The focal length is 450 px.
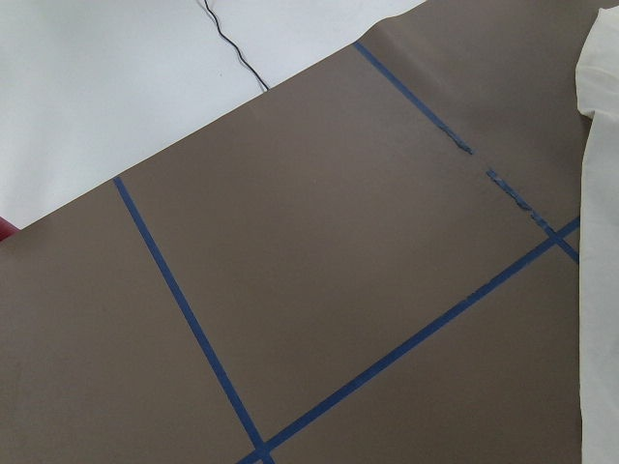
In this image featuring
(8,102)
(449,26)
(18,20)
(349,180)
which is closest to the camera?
(349,180)

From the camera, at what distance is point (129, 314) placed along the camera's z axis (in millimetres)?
535

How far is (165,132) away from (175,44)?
0.215 m

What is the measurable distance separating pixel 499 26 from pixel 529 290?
0.423m

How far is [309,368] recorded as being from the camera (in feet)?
1.602

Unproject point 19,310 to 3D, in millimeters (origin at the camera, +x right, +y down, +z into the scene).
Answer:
(-357, 94, 551)

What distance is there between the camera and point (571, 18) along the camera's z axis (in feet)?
2.216

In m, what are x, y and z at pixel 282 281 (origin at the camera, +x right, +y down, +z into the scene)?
(-0.032, 0.056, 0.535)

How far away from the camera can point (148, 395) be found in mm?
492

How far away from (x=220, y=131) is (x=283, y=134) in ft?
0.305

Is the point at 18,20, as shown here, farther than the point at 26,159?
Yes

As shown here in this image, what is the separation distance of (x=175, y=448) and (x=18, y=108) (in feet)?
2.332

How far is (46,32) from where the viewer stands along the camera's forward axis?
92.2 centimetres

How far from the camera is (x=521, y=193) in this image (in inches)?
21.85

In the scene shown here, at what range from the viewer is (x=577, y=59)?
0.640 meters

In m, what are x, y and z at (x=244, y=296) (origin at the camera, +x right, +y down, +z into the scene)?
(-0.078, 0.073, 0.532)

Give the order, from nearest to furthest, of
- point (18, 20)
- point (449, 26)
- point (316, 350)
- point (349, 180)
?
point (316, 350) → point (349, 180) → point (449, 26) → point (18, 20)

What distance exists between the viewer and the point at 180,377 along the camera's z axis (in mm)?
497

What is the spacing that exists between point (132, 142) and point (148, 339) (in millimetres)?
393

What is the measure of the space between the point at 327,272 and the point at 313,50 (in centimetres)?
49.9

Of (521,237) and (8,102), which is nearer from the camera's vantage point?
(521,237)

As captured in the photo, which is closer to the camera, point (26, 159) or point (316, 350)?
point (316, 350)

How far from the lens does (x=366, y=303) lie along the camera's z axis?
51.4cm
